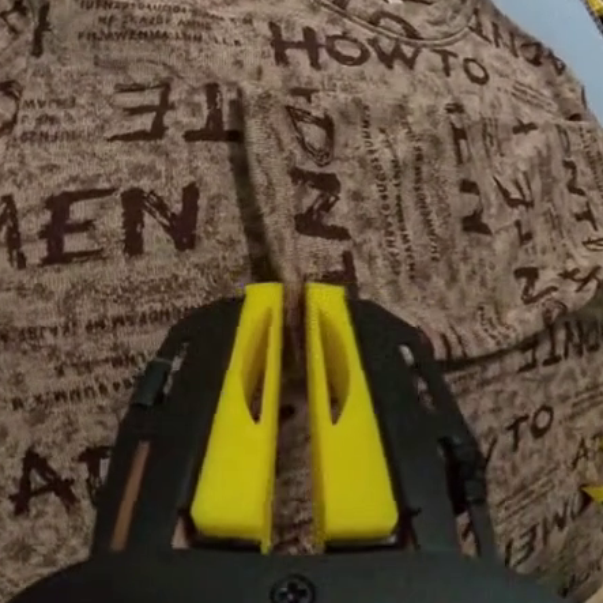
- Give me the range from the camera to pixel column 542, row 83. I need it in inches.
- roughly 12 in
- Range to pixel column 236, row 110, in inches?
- roughly 7 in
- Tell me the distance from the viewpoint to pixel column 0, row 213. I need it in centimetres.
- roughly 13 cm
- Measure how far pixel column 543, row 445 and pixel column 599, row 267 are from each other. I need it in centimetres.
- roughly 16 cm
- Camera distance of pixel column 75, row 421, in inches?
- roughly 6 in
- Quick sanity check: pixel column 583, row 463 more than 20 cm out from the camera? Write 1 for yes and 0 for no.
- 1
